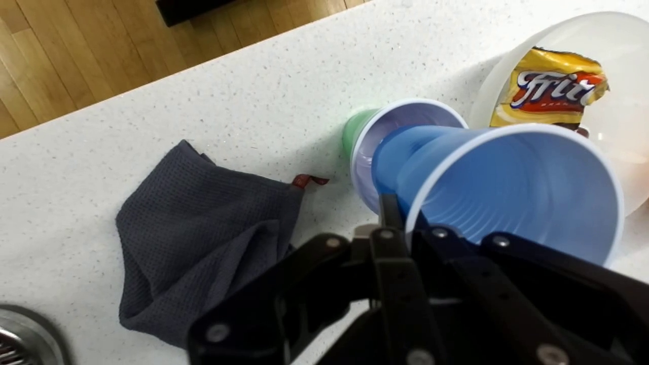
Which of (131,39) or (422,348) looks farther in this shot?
(131,39)

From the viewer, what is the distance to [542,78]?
338 millimetres

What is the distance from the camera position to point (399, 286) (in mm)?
94

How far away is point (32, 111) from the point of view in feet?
3.750

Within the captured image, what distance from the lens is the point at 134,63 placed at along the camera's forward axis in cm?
115.4

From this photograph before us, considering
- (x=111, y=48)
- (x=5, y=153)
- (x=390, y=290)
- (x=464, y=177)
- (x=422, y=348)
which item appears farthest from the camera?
(x=111, y=48)

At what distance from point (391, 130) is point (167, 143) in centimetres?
21.9

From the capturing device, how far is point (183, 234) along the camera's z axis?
35.0 cm

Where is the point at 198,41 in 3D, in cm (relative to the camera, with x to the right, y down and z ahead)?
(-40.4, -44.5, 116.9)

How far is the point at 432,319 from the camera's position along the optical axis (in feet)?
0.261

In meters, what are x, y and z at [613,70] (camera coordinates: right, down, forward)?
(0.268, -0.105, 0.348)

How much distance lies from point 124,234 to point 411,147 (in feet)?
0.902

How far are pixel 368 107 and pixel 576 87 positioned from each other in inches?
7.35

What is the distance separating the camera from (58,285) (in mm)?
375

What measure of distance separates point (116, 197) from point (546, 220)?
35.9cm

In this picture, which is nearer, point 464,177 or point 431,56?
point 464,177

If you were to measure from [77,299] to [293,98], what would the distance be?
11.89 inches

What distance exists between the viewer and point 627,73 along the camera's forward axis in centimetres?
34.7

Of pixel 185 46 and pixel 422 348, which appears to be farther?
pixel 185 46

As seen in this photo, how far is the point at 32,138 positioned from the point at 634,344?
42.6cm

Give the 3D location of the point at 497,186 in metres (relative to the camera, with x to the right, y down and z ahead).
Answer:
(0.098, 0.002, 0.213)

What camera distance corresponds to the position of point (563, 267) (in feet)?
0.347

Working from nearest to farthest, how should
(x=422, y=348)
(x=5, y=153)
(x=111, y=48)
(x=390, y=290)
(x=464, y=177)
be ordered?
(x=422, y=348) < (x=390, y=290) < (x=464, y=177) < (x=5, y=153) < (x=111, y=48)
